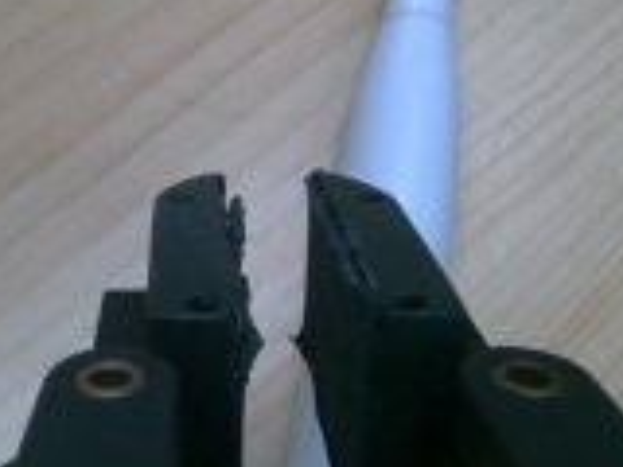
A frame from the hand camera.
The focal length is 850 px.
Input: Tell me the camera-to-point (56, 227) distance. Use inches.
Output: ~7.0 inches.
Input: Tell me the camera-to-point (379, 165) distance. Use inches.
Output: ~7.2 inches.
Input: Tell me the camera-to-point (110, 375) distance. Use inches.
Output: ~2.8 inches.
